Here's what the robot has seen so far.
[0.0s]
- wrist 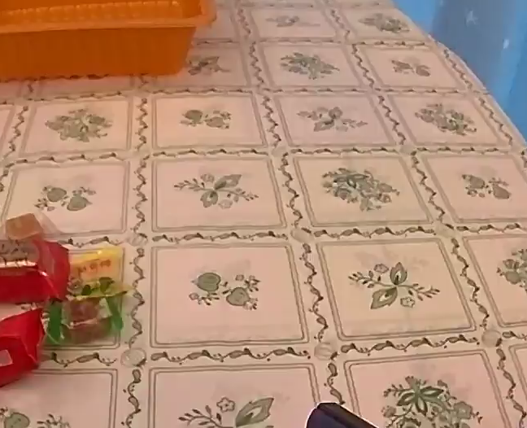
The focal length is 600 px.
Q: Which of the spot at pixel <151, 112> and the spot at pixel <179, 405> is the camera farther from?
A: spot at pixel <151, 112>
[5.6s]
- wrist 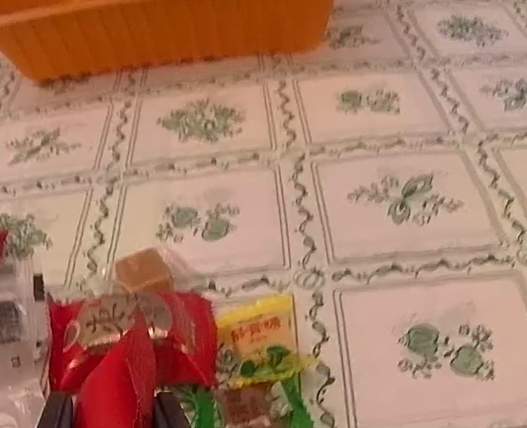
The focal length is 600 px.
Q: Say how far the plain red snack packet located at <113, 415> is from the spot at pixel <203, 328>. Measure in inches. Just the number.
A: 4.3
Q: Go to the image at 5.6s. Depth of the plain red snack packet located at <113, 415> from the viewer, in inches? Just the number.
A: 4.8
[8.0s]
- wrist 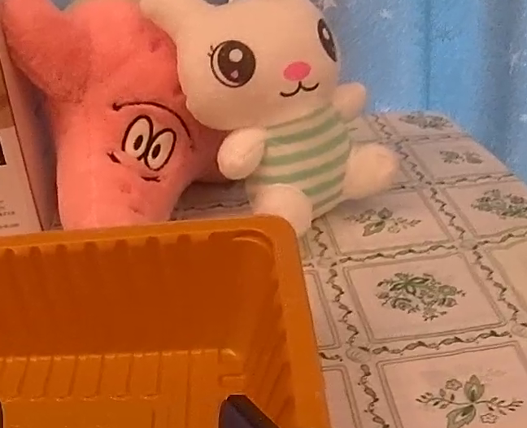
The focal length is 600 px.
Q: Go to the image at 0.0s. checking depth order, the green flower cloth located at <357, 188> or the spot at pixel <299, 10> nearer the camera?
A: green flower cloth located at <357, 188>
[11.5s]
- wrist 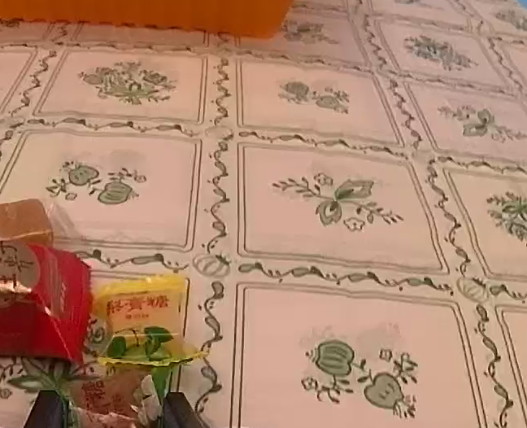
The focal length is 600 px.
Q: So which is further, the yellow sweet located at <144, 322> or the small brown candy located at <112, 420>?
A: yellow sweet
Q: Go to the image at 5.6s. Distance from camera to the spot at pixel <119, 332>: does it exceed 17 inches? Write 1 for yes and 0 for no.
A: 0
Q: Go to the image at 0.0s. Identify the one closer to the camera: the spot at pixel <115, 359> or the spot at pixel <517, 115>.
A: spot at pixel <115, 359>
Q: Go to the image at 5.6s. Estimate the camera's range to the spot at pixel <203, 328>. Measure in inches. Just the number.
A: 9.0
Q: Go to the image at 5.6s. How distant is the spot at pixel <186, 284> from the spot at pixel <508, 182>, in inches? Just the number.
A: 6.7
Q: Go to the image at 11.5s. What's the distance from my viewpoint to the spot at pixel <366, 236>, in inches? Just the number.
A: 9.6
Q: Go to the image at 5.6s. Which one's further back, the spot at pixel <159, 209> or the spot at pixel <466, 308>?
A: spot at pixel <159, 209>
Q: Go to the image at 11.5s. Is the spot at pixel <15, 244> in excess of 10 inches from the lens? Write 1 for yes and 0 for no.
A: 0
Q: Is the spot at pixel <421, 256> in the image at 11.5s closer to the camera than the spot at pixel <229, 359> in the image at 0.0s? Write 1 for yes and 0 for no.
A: 1
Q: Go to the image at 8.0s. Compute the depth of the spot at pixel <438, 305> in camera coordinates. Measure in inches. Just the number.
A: 13.7
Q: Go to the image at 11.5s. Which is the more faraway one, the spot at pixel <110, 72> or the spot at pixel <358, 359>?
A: spot at pixel <110, 72>
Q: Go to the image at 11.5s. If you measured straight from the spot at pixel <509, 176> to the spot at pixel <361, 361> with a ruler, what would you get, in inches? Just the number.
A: 6.1
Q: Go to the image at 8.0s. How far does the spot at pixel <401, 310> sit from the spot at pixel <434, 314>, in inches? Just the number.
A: 0.8
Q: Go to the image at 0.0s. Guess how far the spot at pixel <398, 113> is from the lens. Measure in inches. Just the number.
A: 19.8
